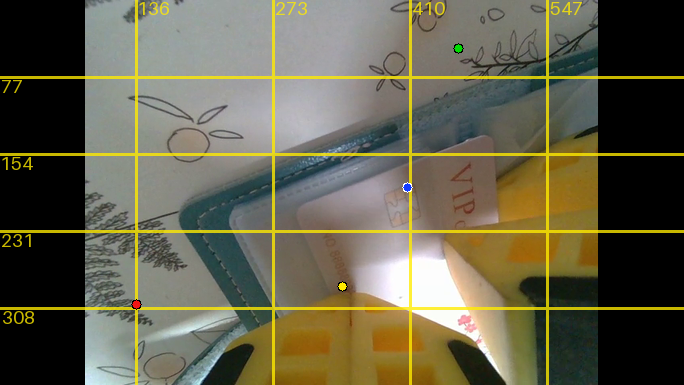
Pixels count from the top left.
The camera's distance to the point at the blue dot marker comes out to eight centimetres.
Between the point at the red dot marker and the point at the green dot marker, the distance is eleven centimetres.
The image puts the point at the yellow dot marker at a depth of nine centimetres.
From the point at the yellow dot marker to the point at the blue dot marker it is three centimetres.
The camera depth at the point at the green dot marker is eight centimetres.
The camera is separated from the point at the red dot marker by eight centimetres.
